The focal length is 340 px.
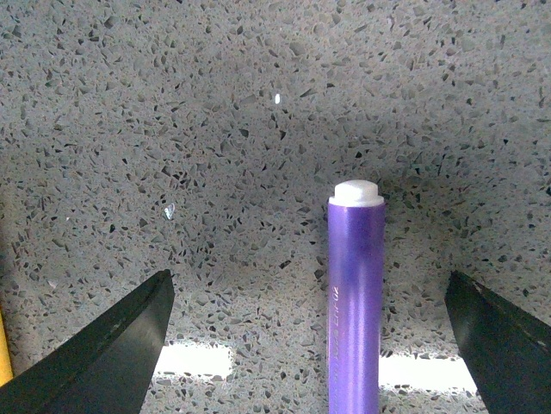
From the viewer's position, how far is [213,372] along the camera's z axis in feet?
0.374

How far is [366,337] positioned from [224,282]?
4.6 centimetres

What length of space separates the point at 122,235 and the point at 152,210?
0.014 m

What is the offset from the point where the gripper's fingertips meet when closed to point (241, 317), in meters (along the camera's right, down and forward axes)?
(-0.020, 0.013, 0.009)

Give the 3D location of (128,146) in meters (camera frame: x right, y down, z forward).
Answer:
(-0.046, -0.020, 0.106)

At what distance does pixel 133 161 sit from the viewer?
10.7 cm

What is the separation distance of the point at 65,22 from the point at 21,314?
97 mm

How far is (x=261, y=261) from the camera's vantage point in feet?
0.353

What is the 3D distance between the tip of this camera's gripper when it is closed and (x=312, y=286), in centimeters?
0.7

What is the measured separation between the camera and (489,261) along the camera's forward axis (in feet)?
0.331

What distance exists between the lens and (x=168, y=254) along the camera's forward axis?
11.0 cm

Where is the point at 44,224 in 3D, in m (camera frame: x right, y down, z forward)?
(-0.076, 0.004, 0.113)

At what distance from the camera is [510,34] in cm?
9.3

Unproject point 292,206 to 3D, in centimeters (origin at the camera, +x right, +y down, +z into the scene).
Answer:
(0.5, -0.2, 10.4)

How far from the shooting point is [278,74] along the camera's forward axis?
0.099 meters

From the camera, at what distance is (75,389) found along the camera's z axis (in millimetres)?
59

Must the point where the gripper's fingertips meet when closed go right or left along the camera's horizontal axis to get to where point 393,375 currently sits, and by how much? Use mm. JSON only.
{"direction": "right", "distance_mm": 29}

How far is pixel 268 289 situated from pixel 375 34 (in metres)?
0.081

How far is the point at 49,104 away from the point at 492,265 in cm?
14.4

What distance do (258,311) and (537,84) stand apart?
10.3 cm

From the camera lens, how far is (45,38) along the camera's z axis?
0.105m

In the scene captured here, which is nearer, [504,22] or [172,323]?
[504,22]

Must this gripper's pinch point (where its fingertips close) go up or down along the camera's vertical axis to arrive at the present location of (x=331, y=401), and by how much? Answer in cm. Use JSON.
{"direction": "down", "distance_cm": 3.7}
